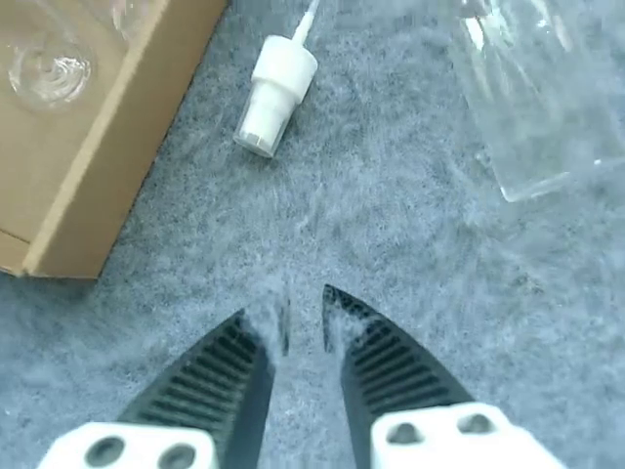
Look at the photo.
From the camera's viewpoint, the closer of the surface at (x=158, y=137) and the surface at (x=196, y=379) is the surface at (x=196, y=379).
The estimated depth of the surface at (x=510, y=195) from the camera is 0.17 m.
The camera sees the surface at (x=326, y=220) at a depth of 0.18 m.
The distance from the camera to the surface at (x=211, y=318) is 0.18 m.
